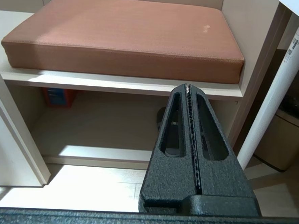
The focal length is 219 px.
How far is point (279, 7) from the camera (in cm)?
45.7
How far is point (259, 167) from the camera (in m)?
0.933
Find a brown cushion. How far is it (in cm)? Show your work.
Position in the image: (124, 31)
Opposite edges: (14, 29), (237, 46)
Apparent size = √((237 - 14)² + (46 - 29)²) = 224 px
Actual size ≈ 65.8 cm
Depth = focal length · actual size / apparent size = 219 · 65.8 / 224 = 64.3 cm
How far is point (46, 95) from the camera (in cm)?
97.3
